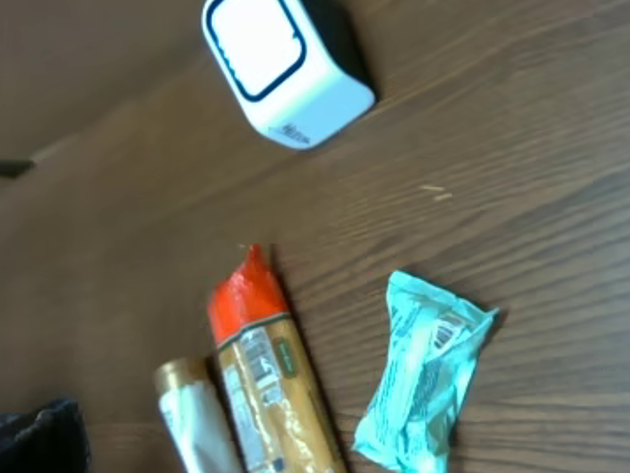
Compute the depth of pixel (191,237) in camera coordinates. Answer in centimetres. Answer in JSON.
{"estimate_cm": 59.8}
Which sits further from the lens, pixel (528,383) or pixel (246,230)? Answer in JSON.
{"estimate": "pixel (246,230)"}
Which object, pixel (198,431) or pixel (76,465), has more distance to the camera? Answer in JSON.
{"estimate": "pixel (198,431)"}
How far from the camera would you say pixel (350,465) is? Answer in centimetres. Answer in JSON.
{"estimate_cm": 43.5}
